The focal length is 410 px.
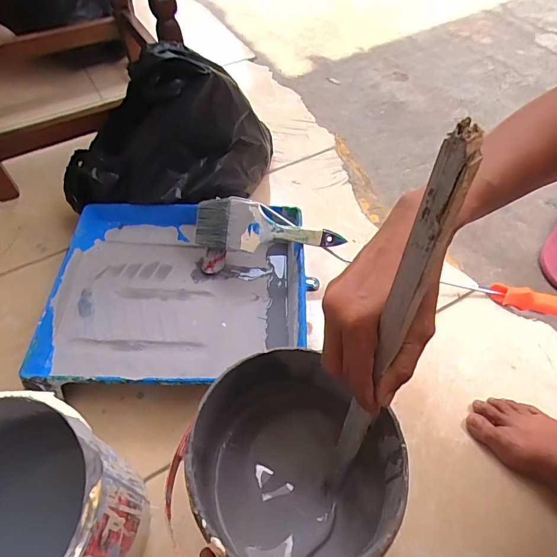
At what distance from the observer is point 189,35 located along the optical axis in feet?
3.987

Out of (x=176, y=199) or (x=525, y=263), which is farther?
(x=525, y=263)

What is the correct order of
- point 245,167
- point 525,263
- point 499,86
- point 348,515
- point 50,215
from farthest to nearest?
1. point 499,86
2. point 525,263
3. point 50,215
4. point 245,167
5. point 348,515

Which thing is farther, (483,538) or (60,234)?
(60,234)

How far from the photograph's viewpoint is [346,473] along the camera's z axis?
0.406 metres

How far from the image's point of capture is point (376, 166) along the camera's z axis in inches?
39.77

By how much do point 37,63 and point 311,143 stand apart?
25.52 inches

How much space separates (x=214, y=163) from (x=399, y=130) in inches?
26.62

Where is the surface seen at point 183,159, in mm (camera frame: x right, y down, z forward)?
(-142, -177, 615)

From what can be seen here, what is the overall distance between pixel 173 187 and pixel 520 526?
0.623m

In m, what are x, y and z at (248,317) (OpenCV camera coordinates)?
(-0.044, 0.058, 0.603)

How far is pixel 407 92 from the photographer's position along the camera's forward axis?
1.239m

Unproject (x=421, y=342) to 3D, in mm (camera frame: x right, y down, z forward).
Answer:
(96, 43, 276)

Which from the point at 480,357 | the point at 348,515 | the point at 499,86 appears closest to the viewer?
the point at 348,515

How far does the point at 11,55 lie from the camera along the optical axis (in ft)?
2.967

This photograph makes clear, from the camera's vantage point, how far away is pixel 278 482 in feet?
1.354

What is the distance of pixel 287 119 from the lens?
899mm

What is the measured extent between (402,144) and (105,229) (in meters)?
0.783

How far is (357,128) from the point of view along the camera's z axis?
109.0 cm

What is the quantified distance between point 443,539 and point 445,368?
20.6cm

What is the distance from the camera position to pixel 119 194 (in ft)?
2.049

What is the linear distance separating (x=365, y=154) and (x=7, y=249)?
0.797 meters

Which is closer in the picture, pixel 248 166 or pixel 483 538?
pixel 483 538
